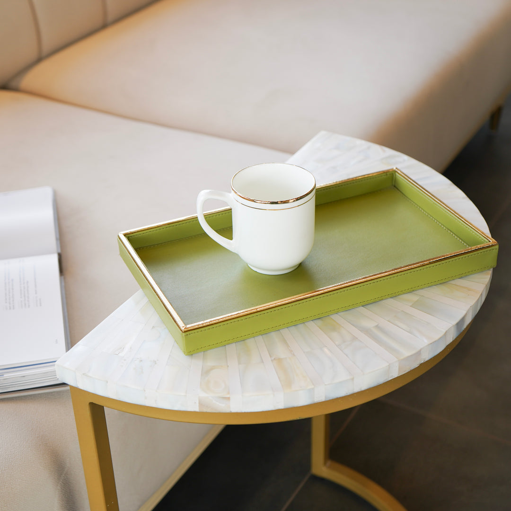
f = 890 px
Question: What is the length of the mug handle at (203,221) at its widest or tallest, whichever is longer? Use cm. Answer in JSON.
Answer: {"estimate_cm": 6.3}

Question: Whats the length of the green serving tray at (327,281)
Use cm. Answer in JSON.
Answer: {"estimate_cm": 34.7}

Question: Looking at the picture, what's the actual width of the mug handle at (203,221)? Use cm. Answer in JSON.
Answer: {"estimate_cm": 3.5}

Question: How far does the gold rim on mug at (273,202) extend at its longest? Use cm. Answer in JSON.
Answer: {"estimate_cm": 7.7}

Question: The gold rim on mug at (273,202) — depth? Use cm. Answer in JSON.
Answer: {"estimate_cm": 80.1}

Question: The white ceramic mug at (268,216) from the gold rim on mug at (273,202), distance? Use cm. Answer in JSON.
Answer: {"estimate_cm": 1.6}

